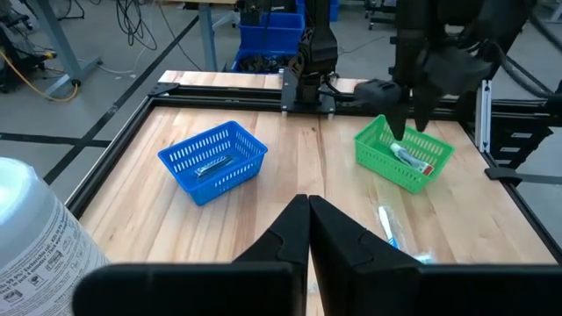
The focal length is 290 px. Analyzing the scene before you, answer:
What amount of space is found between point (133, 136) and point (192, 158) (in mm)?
168

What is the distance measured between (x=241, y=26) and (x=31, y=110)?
170.2 cm

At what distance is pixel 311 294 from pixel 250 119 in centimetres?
40.1

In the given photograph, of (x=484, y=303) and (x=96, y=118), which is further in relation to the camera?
(x=96, y=118)

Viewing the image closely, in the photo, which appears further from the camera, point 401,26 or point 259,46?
point 259,46

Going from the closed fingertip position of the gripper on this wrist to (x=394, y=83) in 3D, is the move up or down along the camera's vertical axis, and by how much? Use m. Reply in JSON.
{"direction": "up", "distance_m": 0.117}

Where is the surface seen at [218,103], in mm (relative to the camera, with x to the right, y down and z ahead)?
(-153, -135, 669)

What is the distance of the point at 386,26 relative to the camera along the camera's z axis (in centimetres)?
369.7

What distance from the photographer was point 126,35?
125.72 inches

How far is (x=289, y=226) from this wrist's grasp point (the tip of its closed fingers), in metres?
0.033

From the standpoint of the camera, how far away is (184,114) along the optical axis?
0.655m

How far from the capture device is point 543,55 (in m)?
3.150

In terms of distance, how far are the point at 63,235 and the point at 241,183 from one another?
0.931 ft

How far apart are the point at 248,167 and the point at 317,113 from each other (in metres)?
0.255

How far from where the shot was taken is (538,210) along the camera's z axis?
152.9cm

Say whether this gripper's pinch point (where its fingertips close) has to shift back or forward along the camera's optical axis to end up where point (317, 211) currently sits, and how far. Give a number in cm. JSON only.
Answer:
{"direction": "back", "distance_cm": 2.1}

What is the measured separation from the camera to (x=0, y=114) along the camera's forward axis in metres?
2.044

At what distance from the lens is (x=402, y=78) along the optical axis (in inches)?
14.92

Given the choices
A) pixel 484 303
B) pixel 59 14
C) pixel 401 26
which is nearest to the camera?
pixel 484 303

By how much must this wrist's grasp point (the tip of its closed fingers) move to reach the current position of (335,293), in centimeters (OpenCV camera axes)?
(0.3, 1.4, -3.8)

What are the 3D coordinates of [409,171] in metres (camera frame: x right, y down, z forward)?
(0.211, 0.018, 0.474)

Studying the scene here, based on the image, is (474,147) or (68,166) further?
(68,166)

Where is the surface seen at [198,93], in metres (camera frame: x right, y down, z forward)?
(-0.209, -0.166, 0.702)

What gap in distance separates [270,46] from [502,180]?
2.169 metres

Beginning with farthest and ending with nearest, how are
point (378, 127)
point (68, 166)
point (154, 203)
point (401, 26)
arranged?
point (68, 166), point (378, 127), point (154, 203), point (401, 26)

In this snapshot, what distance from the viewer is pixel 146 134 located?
596 mm

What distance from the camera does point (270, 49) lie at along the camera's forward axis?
94.33 inches
